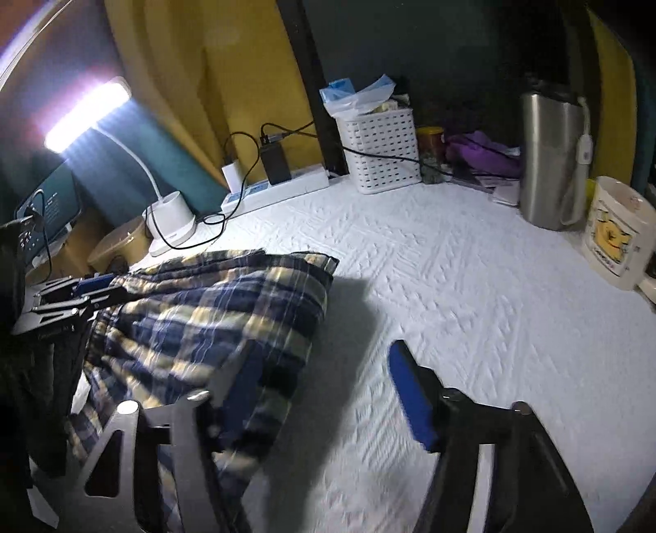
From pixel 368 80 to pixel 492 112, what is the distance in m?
0.24

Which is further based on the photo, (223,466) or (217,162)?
(217,162)

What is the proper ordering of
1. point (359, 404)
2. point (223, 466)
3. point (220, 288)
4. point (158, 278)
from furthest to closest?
point (158, 278)
point (220, 288)
point (359, 404)
point (223, 466)

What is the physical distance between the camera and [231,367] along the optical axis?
84 millimetres

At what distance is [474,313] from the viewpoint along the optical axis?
0.17 meters

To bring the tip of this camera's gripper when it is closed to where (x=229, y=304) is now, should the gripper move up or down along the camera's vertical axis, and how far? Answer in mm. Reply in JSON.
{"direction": "up", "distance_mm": 20}

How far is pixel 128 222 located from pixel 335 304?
0.51m

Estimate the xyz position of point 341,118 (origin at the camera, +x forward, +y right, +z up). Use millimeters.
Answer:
(282, 20, 211)

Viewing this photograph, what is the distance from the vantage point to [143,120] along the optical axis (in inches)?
9.65

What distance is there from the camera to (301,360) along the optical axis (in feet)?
0.51

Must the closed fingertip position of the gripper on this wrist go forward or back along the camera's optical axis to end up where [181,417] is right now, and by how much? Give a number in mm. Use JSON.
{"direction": "back", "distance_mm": 71}

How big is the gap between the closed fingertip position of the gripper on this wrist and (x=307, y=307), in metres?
0.05

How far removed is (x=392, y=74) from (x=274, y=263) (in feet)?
1.22

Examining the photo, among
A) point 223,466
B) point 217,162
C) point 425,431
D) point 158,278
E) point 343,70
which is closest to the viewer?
point 425,431

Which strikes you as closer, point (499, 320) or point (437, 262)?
point (499, 320)

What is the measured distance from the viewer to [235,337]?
0.472 ft

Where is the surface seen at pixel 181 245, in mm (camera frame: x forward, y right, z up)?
(384, -250, 59)

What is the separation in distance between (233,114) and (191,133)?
0.08 metres

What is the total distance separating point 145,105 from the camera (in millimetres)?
229

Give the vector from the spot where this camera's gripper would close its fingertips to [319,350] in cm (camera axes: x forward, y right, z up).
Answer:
(5.3, -0.7, -1.6)

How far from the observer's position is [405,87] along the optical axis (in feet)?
1.04

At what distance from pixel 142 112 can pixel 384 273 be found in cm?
40.3

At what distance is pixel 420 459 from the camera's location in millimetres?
110

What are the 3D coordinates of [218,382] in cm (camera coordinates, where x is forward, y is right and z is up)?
(7.7, -3.7, -3.5)

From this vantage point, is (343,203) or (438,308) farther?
(343,203)

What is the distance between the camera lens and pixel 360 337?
18.2 cm

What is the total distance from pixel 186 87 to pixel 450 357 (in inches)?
19.23
